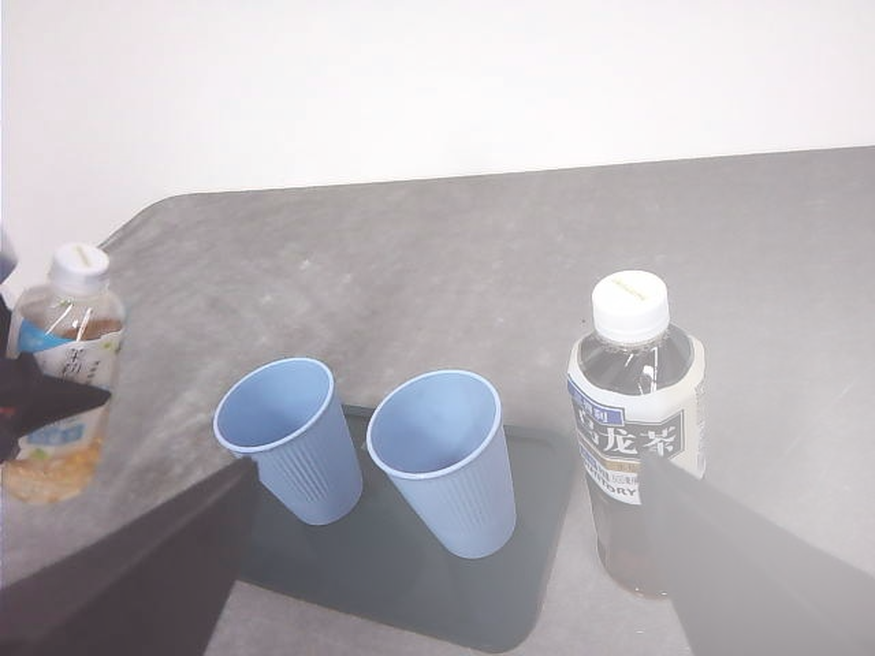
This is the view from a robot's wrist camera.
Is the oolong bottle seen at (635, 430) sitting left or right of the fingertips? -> right
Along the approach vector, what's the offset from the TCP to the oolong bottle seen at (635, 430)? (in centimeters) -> 12.8 centimetres
